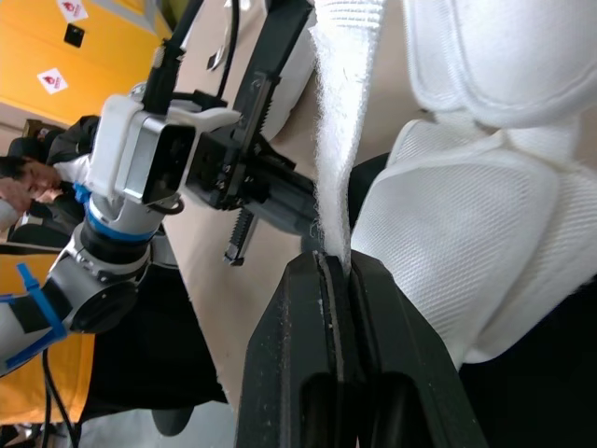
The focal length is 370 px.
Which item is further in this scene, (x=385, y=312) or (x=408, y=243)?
(x=408, y=243)

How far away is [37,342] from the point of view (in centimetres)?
31.4

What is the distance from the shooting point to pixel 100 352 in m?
0.746

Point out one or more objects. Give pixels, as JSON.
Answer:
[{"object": "white strap", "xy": [338, 140]}]

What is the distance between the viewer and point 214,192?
203 mm

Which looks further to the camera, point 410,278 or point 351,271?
point 410,278

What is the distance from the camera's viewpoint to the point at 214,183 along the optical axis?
202mm

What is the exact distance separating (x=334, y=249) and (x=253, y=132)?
0.141 m

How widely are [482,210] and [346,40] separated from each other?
73 millimetres

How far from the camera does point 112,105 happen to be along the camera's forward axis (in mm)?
159

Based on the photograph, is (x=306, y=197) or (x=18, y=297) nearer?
(x=306, y=197)

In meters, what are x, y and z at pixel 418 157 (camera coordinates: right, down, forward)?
(0.049, -0.029, 0.151)

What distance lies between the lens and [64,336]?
0.327m

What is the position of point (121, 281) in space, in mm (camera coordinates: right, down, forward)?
(-161, 48, 328)

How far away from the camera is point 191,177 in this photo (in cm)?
20.8

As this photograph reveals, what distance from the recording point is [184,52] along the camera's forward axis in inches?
6.63

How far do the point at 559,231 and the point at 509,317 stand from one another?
29 millimetres

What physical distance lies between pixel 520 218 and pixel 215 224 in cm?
31.5
